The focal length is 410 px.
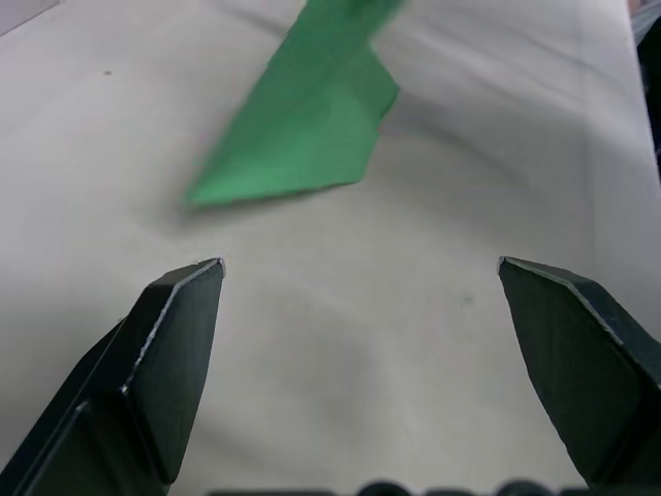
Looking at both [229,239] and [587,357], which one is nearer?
[587,357]

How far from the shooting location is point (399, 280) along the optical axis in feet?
0.60

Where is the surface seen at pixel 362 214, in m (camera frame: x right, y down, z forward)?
(0.015, -0.016, 0.200)

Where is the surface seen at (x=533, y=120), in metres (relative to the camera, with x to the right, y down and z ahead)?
(0.140, -0.087, 0.278)

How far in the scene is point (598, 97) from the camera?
314mm

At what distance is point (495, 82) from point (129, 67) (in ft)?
0.81

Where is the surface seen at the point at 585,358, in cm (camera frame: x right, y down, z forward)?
(4.3, 1.9, 6.8)

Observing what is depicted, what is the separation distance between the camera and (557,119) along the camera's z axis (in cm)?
28.6

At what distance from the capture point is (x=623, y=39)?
0.38m

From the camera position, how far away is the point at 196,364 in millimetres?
82

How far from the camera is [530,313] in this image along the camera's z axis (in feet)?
0.28

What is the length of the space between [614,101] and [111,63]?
14.15 inches

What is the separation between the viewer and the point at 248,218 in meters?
0.18

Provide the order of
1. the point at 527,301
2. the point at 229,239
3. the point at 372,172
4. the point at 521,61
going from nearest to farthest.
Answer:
the point at 527,301
the point at 229,239
the point at 372,172
the point at 521,61

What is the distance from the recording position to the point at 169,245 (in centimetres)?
16.9

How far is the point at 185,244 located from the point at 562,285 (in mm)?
142

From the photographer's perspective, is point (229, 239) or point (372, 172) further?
point (372, 172)

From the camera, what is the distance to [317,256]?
182 mm

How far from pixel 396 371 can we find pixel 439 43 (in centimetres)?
26.2

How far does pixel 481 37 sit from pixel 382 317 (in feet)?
0.92

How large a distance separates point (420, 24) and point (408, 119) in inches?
4.97

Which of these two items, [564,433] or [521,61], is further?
[521,61]

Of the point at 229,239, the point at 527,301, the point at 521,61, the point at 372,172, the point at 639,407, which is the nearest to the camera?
the point at 639,407
